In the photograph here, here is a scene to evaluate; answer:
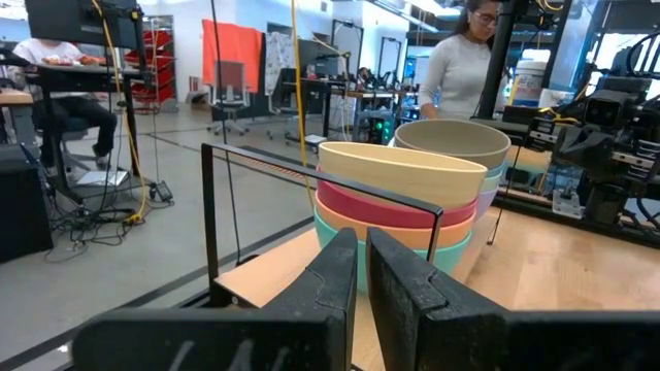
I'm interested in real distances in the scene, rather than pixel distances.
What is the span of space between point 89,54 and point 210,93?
3135 millimetres

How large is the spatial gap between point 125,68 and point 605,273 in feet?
8.70

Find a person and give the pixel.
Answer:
(453, 62)

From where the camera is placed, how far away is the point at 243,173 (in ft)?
11.04

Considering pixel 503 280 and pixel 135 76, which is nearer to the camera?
pixel 503 280

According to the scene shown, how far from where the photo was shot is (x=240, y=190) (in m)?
2.99

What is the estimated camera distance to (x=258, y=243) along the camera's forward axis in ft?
7.10

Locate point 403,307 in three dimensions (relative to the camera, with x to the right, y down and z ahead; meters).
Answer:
(0.015, 0.024, 0.069)

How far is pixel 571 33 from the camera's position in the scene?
0.93 metres

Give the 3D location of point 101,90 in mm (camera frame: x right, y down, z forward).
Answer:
(-1522, -652, 2175)

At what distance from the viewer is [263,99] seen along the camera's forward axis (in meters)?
5.53

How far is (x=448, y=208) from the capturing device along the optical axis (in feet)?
0.86

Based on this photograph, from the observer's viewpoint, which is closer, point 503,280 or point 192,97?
point 503,280

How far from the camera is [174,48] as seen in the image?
17.596ft

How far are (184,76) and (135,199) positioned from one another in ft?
12.17

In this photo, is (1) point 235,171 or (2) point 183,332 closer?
(2) point 183,332

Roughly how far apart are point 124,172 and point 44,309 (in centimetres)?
142.6

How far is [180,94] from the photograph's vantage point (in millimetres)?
5546
